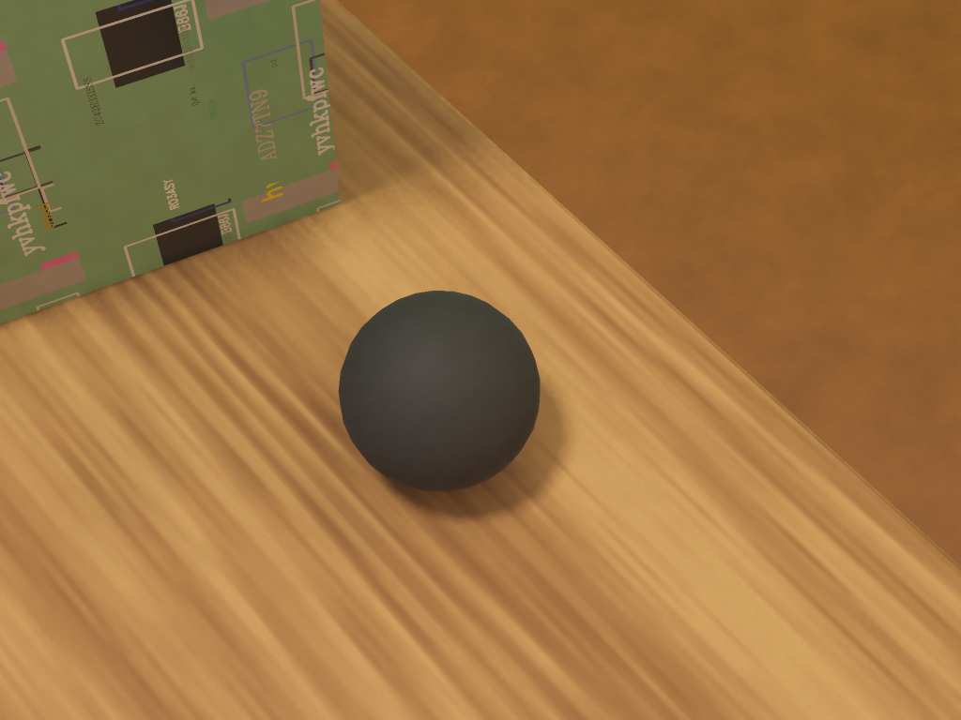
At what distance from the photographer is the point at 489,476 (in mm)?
354

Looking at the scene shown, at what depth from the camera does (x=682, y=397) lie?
1.262ft

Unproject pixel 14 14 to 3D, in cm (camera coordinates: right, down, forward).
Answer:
(-9.0, -6.6, 31.6)

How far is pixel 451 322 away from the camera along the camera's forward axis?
0.343m

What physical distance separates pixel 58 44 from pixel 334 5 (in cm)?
13.1

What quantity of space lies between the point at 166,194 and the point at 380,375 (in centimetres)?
7.6

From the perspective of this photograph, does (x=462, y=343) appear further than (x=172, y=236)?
No

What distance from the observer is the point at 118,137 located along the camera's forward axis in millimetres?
357

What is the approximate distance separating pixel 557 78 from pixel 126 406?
124.6cm

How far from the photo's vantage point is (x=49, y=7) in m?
0.319

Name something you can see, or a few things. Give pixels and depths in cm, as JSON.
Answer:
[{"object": "ball", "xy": [439, 391], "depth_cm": 33.7}]

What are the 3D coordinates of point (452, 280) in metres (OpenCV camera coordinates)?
(-0.007, -0.019, 0.401)

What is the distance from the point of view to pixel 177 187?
0.379 m

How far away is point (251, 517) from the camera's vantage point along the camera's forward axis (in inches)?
14.47

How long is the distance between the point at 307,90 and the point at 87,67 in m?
0.054

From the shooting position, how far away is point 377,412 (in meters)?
0.342

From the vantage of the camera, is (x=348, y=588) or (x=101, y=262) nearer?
(x=348, y=588)

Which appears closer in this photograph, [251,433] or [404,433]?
[404,433]
